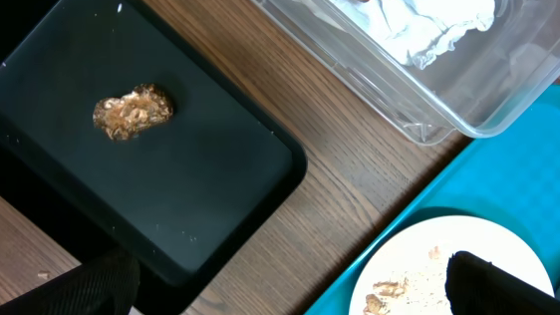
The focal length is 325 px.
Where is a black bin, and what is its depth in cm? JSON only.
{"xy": [203, 169], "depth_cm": 29.7}
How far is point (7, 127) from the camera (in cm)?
28.8
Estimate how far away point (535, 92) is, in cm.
19.6
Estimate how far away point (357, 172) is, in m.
0.303
